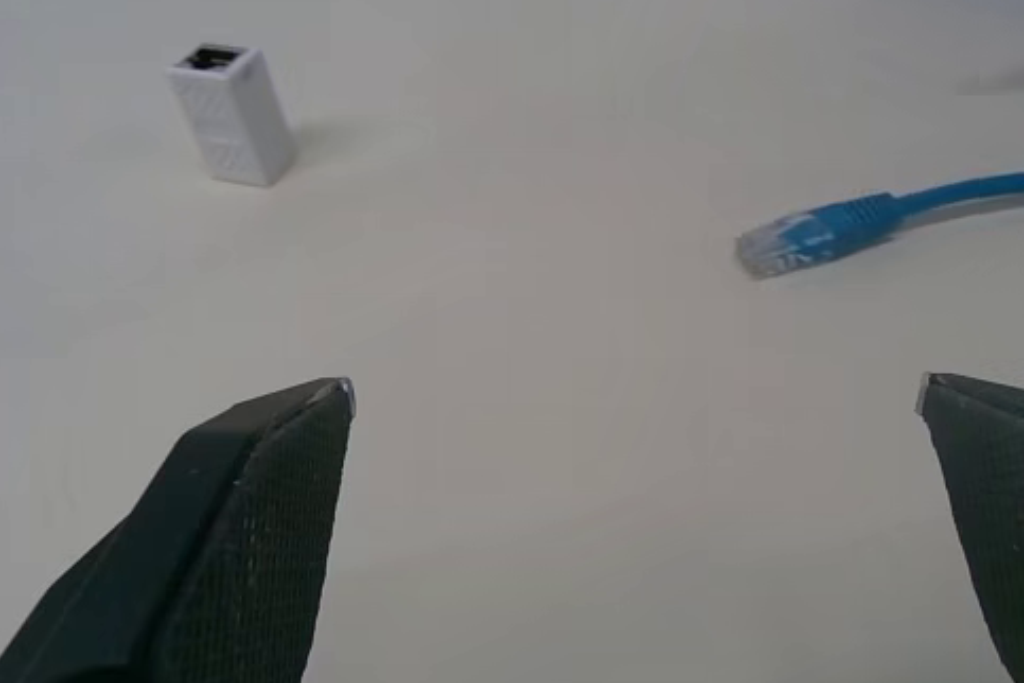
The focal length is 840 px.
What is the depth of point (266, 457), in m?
0.075
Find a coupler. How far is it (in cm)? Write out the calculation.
Position in the image: (234, 111)
Endpoints: (206, 42), (258, 186)
Apparent size = sqrt((258 - 206)**2 + (186 - 42)**2) = 153 px
Actual size ~ 4.0 cm
Depth = focal length * actual size / apparent size = 840 * 4.0 / 153 = 22.0 cm
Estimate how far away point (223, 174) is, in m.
0.237
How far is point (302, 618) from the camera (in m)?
0.083
